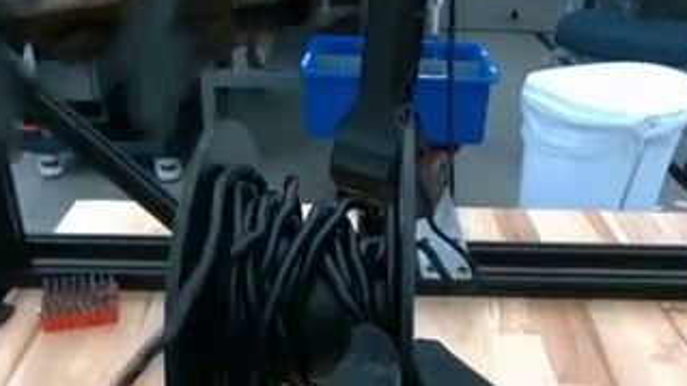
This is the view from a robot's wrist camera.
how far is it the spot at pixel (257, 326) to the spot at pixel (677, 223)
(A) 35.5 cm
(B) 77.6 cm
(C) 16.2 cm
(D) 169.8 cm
B
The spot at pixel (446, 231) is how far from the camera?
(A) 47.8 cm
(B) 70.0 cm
B
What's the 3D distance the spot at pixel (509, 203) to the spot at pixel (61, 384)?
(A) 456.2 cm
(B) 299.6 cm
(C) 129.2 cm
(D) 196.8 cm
D
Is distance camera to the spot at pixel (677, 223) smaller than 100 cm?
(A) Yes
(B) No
A
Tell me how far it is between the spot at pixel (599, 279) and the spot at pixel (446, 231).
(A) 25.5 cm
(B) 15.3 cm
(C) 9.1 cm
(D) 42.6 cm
B
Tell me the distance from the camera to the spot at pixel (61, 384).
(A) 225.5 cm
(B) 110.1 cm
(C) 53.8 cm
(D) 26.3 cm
C
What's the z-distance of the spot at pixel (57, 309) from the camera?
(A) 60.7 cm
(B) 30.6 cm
A
